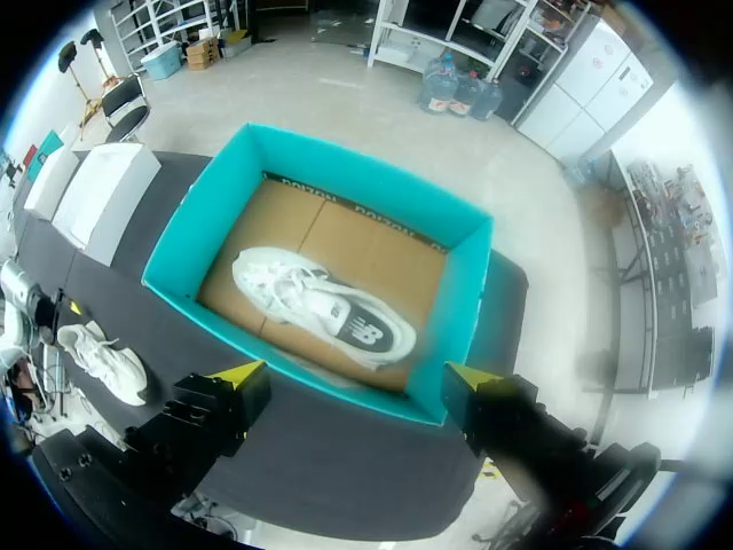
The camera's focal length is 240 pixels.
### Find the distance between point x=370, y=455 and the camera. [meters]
approximately 0.334 meters

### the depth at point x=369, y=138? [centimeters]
approximately 147.3 centimeters

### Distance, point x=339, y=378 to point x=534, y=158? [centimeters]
approximately 261.6 centimeters

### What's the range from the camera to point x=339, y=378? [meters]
approximately 0.327 meters

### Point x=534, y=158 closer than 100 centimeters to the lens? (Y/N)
N

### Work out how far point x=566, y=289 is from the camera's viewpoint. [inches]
approximately 53.4 inches

